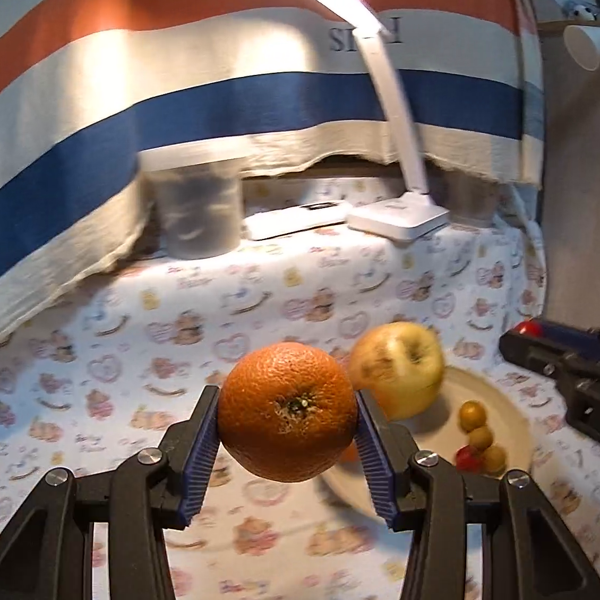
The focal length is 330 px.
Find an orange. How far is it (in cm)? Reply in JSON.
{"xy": [287, 405], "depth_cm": 9.5}
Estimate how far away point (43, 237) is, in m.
0.196
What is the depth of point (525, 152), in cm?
26.2
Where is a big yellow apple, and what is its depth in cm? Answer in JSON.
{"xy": [396, 362], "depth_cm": 24.6}
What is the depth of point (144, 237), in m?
0.308
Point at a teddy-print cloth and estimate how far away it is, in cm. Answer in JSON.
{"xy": [90, 383], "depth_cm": 28.6}
